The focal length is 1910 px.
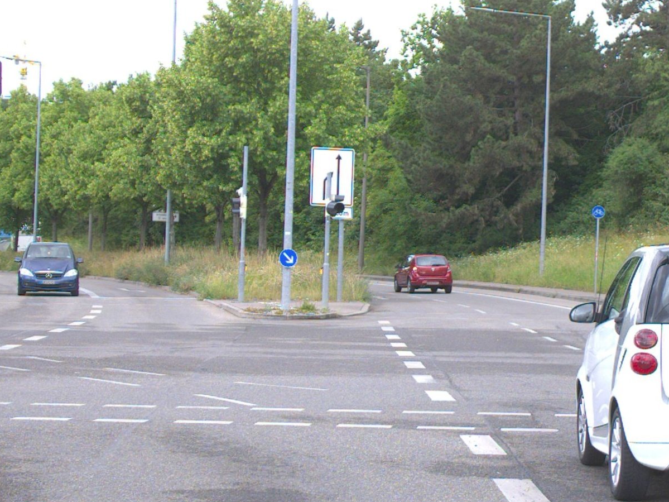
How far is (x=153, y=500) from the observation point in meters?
11.4

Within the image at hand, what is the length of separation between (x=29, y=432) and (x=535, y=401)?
20.2 feet

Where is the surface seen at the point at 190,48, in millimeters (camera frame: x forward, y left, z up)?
(72931, 5469, 7632)

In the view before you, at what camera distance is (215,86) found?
61.7 metres

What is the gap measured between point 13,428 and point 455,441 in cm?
361

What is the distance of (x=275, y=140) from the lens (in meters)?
61.0

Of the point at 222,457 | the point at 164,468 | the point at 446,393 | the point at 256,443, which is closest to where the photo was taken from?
the point at 164,468

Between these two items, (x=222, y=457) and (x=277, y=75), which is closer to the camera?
(x=222, y=457)

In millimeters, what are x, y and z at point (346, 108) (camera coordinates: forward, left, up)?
(62327, -380, 4622)

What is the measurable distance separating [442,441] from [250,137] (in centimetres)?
4621

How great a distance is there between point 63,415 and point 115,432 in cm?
180

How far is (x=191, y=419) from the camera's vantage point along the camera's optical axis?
1667 centimetres

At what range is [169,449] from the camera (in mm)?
13937

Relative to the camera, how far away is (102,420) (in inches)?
648

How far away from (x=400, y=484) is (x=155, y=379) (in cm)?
1044

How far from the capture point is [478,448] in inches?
573

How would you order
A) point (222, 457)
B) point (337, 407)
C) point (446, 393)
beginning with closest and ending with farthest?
point (222, 457), point (337, 407), point (446, 393)

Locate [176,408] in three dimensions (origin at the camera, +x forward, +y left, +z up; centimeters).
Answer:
(1812, 150, -148)

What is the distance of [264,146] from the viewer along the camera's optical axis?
61.2 metres

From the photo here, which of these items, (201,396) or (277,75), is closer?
(201,396)

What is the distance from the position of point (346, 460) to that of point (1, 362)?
1284 cm

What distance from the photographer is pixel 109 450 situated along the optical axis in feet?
45.7

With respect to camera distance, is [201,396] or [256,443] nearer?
[256,443]
